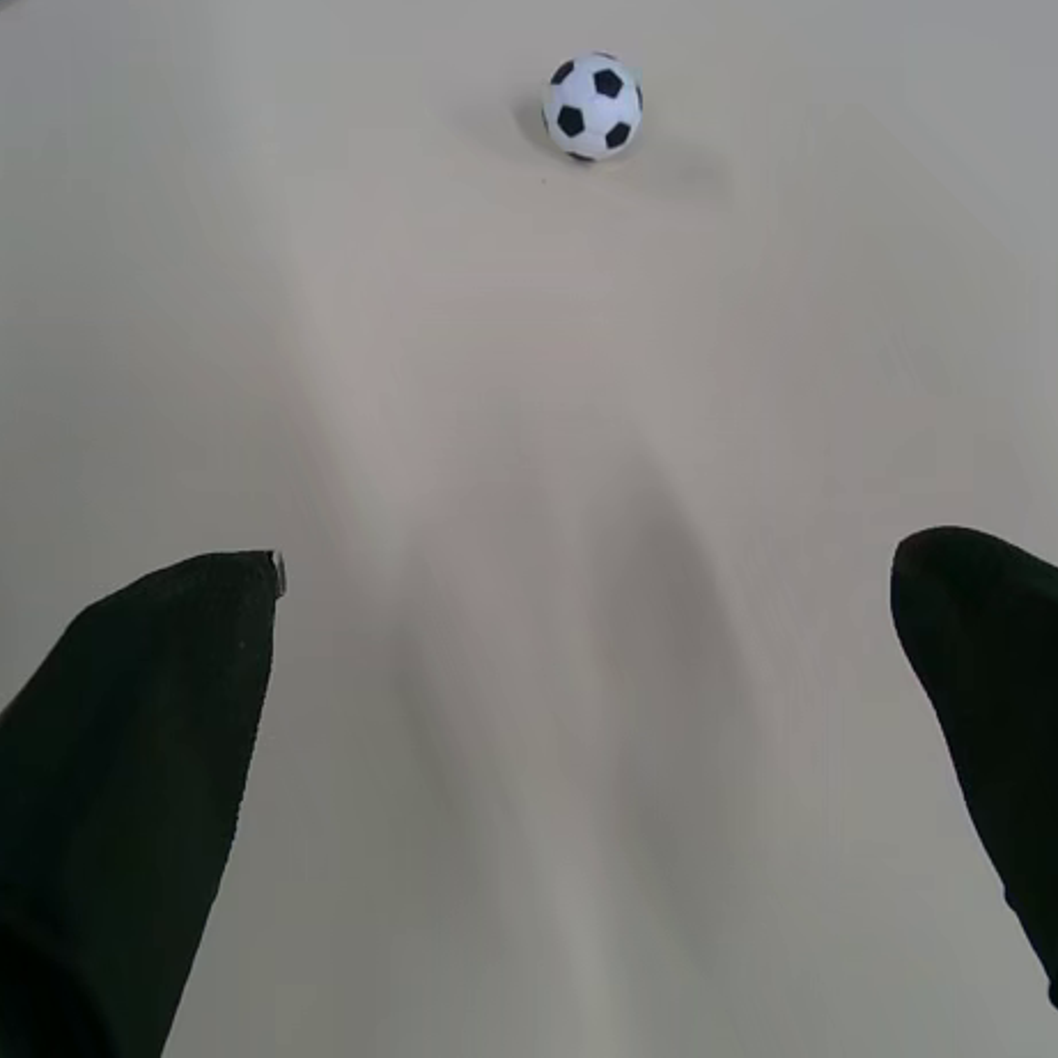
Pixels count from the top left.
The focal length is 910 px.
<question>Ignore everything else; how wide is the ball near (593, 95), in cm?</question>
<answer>2.1 centimetres</answer>
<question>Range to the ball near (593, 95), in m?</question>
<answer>0.193 metres</answer>
